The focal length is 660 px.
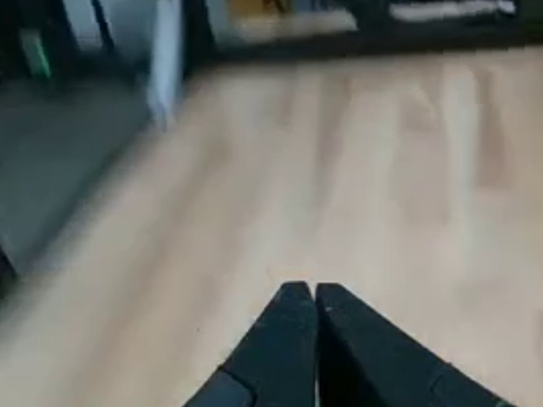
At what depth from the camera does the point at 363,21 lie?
72.6 centimetres

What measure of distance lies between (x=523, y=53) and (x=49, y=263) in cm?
50.0

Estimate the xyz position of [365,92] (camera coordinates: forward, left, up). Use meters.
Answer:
(0.649, -0.091, 0.108)

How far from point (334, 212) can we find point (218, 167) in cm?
12.9

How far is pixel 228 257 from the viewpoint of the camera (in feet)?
1.457

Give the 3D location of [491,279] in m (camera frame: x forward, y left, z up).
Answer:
(0.385, -0.127, -0.044)

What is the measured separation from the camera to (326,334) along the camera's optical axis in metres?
0.088

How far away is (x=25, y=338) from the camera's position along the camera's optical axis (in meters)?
0.406

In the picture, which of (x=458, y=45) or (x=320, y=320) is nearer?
(x=320, y=320)

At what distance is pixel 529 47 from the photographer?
683mm

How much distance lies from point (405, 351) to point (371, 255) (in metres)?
0.344

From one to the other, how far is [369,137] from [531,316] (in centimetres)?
24.7

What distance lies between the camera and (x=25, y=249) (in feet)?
1.615

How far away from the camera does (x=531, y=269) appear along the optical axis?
386 millimetres

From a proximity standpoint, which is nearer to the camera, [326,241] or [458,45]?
[326,241]

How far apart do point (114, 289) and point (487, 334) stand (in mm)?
232

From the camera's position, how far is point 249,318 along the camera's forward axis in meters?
0.388

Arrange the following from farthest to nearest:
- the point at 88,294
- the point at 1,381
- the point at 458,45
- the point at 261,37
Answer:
1. the point at 261,37
2. the point at 458,45
3. the point at 88,294
4. the point at 1,381

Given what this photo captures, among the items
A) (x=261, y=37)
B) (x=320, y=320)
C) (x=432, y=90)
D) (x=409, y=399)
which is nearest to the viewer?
(x=409, y=399)

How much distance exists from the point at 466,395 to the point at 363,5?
2.272 feet

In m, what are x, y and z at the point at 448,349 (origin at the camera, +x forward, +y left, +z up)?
(0.344, -0.091, -0.075)

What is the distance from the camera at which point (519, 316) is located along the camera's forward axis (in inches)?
13.98

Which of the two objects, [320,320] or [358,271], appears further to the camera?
[358,271]
